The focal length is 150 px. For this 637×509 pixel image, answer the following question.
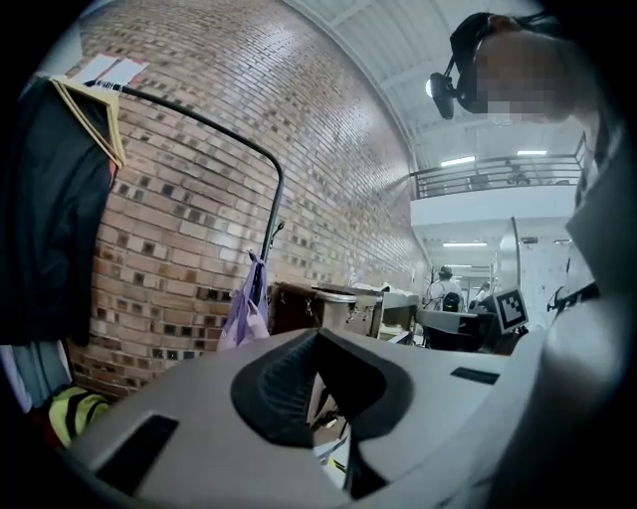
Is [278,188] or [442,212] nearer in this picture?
[278,188]

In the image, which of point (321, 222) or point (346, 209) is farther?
point (346, 209)

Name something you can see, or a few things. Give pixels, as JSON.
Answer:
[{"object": "backpack", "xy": [245, 312]}]

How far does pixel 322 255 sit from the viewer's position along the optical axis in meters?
1.07

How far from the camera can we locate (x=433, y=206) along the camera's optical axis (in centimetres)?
289.2

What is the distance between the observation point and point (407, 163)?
3.45m

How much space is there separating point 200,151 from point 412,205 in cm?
397.2

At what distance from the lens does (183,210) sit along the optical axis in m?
0.49

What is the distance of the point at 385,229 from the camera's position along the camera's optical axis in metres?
1.94

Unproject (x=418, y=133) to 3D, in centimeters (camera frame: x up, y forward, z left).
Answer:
(389.7, 353.4, -319.0)

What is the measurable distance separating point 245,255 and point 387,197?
2118mm

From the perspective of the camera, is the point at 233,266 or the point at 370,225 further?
the point at 370,225

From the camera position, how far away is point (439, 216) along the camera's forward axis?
276.9cm

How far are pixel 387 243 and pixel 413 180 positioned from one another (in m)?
2.94

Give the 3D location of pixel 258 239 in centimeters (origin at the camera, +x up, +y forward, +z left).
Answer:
(7.9, 74.1, 31.5)

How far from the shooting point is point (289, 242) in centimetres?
87.5

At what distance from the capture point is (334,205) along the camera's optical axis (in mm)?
1175

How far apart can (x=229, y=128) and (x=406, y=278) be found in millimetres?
3374
